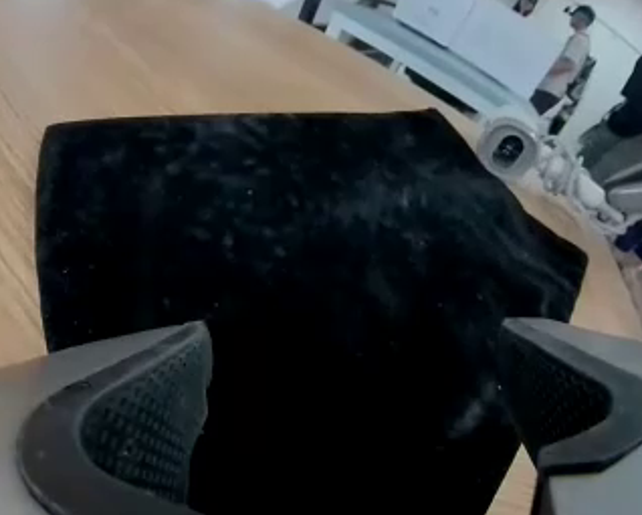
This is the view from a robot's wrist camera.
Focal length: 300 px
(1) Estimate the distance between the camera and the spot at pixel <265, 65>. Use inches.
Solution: It's about 10.6 inches away.
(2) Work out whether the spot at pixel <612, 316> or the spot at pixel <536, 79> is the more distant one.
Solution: The spot at pixel <536, 79>, by depth.
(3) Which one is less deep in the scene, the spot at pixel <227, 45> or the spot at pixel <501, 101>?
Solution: It looks like the spot at pixel <227, 45> is nearer.
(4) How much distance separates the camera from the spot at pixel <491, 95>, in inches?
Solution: 29.8 inches, roughly.
